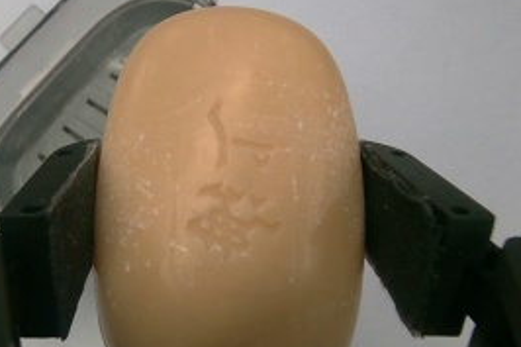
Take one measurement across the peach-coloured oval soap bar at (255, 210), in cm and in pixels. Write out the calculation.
True size ≈ 5.4 cm
Opposite edges: (96, 210), (361, 210)
Apparent size = 361 − 96 = 265 px
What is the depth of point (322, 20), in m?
0.231
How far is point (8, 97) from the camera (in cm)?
17.4
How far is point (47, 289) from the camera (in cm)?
7.3
